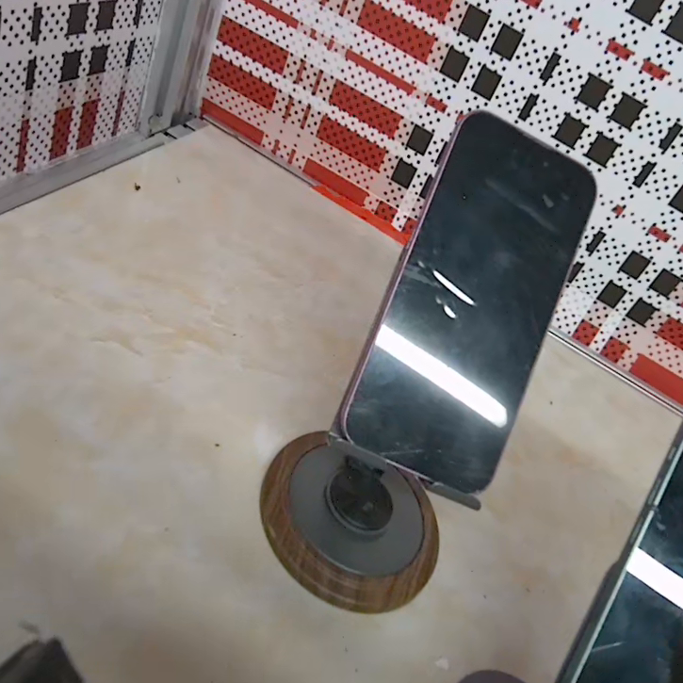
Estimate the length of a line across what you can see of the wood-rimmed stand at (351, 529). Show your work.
Real size ≈ 9.3 cm
Opposite edges: (261, 484), (433, 570)
Apparent size = √((433 - 261)² + (570 - 484)²) = 192 px
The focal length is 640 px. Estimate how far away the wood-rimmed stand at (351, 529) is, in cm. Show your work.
Distance from the camera = focal length × real size / apparent size = 640 × 9.3 / 192 = 31.0 cm
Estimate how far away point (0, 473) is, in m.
0.265
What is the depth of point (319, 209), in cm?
54.1
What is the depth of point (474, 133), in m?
0.275
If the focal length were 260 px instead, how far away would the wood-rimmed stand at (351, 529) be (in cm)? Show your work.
Distance from the camera = focal length × real size / apparent size = 260 × 9.3 / 192 = 12.6 cm
